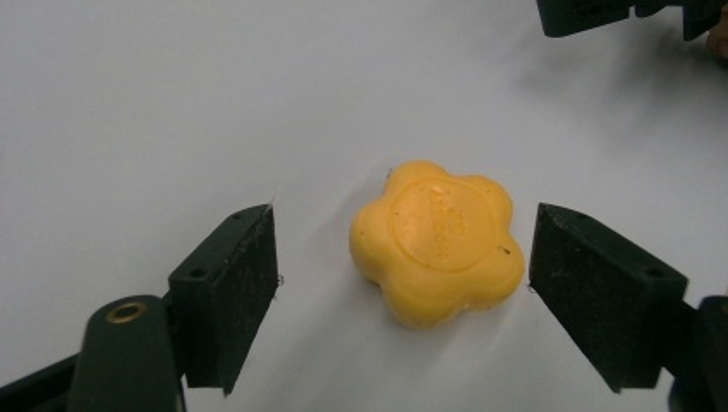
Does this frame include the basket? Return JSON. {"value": false}
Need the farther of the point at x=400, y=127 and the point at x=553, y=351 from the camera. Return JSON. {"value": "point at x=400, y=127"}
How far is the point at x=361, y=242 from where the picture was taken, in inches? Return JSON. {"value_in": 5.3}
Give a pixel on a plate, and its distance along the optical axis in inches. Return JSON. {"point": null, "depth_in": null}
